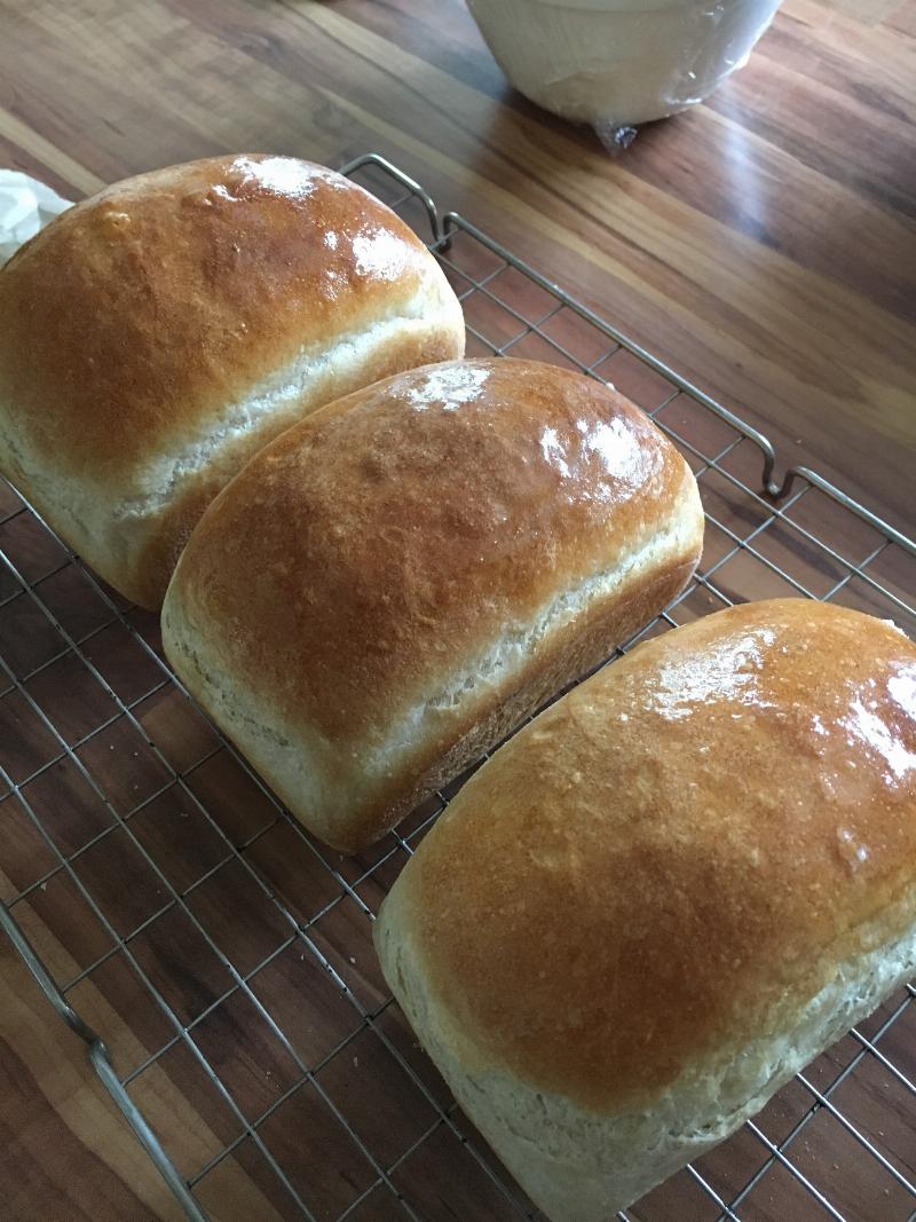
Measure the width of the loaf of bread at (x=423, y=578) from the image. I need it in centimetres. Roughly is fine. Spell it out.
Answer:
Thirteen centimetres.
